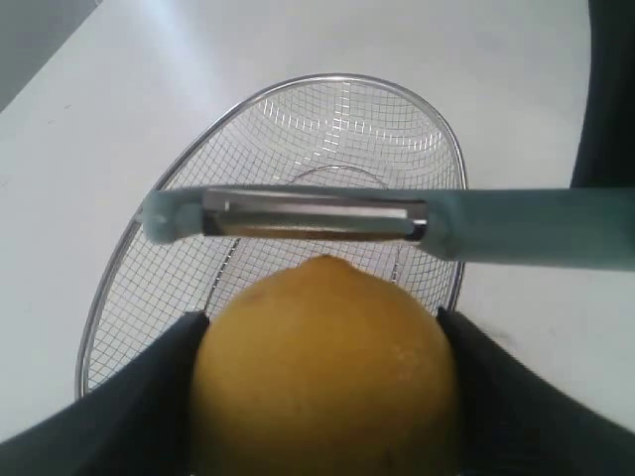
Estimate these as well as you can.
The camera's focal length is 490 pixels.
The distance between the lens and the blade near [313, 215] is 124 mm.
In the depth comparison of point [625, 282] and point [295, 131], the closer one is point [625, 282].
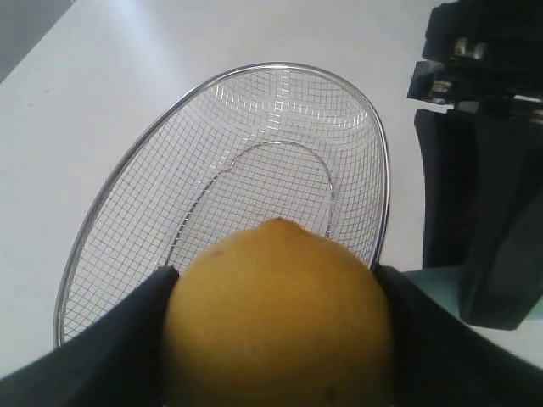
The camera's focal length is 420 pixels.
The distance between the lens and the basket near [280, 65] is 365 mm.
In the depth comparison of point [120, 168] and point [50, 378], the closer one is point [50, 378].
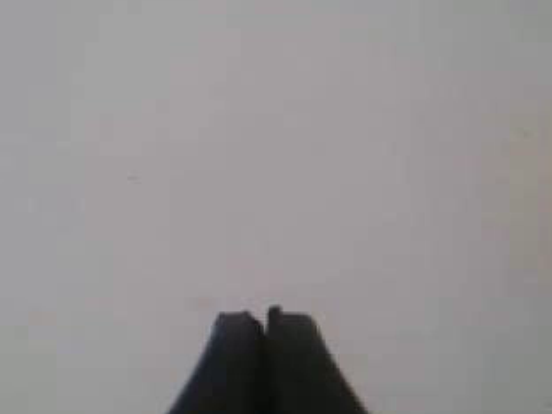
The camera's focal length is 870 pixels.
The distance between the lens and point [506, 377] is 252 mm.
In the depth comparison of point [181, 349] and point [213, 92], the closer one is point [181, 349].
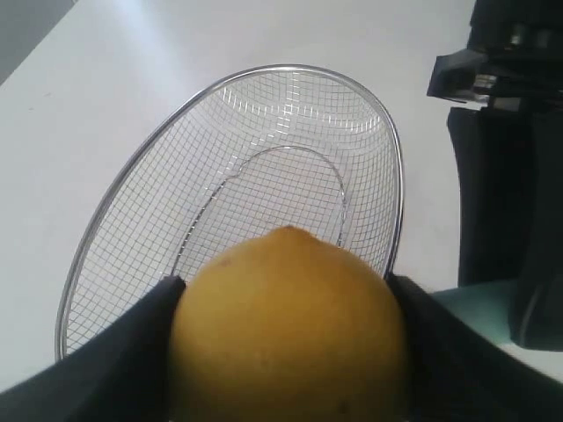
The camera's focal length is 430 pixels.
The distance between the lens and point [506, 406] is 62 mm.
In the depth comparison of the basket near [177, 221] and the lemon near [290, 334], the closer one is the lemon.
